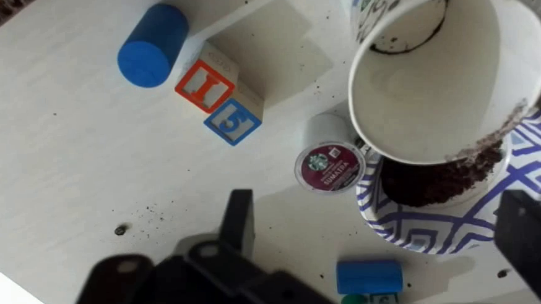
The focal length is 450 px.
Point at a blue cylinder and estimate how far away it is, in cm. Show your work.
Pixel: (148, 52)
Endpoints: (131, 34), (176, 56)
Span in the image = √((176 − 131)² + (56 − 34)²) = 50 px
Physical span ≈ 2.6 cm
Distance from the camera = focal length × physical span / span in the image = 450 × 2.6 / 50 = 23.4 cm
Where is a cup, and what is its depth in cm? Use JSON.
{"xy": [450, 65], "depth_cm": 27.0}
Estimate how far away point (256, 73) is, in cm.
31.6
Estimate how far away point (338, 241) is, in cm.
41.9
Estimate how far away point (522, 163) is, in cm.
34.3
